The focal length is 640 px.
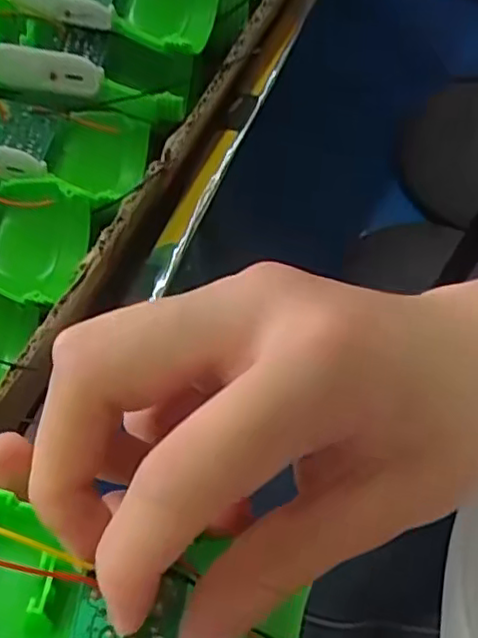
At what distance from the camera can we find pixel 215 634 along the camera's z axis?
0.14 metres

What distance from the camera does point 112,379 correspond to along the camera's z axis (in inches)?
5.25

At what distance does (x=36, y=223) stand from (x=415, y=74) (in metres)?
1.31

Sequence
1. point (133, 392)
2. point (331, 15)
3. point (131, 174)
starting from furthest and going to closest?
point (331, 15) → point (131, 174) → point (133, 392)

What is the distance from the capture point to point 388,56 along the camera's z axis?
137.8 centimetres

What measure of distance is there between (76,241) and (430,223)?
97.0 cm

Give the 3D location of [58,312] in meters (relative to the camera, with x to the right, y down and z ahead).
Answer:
(-0.068, -0.002, 0.240)

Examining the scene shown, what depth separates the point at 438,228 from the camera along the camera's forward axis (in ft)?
3.76

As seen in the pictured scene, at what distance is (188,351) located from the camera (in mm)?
138

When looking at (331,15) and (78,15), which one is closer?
(78,15)

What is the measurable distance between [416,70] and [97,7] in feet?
4.15

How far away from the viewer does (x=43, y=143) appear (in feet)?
0.91

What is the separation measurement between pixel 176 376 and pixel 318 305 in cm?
3.4

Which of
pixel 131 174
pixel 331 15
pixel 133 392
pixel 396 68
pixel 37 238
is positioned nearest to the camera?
pixel 133 392

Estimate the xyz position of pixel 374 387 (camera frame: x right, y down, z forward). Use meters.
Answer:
(0.027, 0.014, 0.131)

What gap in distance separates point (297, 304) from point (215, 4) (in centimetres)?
21.6

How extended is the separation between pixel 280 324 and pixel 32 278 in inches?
6.45

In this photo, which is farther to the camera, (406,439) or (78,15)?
(78,15)

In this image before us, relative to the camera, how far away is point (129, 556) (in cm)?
12.3

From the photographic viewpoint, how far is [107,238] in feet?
0.83

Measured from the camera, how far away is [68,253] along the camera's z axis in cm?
27.1

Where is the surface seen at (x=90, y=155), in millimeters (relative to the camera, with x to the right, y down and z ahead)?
(-69, -75, 298)
